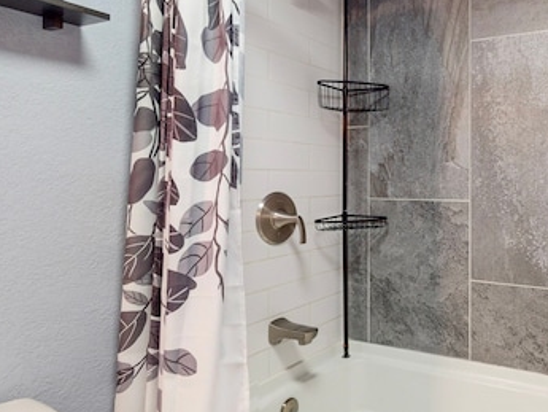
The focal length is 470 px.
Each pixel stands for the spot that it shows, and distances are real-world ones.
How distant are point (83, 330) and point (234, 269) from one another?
363 millimetres

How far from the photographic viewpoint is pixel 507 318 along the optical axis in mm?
1648

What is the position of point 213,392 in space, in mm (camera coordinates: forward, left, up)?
(1148, 125, -419)

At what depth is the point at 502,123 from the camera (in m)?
1.62

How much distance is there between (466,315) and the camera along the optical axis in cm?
175

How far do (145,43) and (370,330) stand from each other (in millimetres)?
1432

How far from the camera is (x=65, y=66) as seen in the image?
1.16m

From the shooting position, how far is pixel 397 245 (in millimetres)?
1913

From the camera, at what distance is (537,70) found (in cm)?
153

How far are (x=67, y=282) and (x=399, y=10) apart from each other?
152cm

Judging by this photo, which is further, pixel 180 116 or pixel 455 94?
pixel 455 94

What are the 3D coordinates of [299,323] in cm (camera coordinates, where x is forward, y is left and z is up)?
(186, -11, -45)

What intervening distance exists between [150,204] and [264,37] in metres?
0.79

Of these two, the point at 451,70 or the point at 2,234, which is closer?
the point at 2,234

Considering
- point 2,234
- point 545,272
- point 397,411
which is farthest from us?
point 397,411

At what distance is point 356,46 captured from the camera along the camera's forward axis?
1.98 m

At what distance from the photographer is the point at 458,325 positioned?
177 cm

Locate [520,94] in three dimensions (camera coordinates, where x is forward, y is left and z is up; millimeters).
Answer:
(1575, -897, 405)

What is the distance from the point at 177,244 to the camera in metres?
1.15

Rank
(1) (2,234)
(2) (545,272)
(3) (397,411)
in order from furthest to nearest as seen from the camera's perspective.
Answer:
(3) (397,411), (2) (545,272), (1) (2,234)

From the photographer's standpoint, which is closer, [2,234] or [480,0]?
[2,234]

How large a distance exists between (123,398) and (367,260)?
1099 mm

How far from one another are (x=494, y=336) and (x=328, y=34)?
139 centimetres
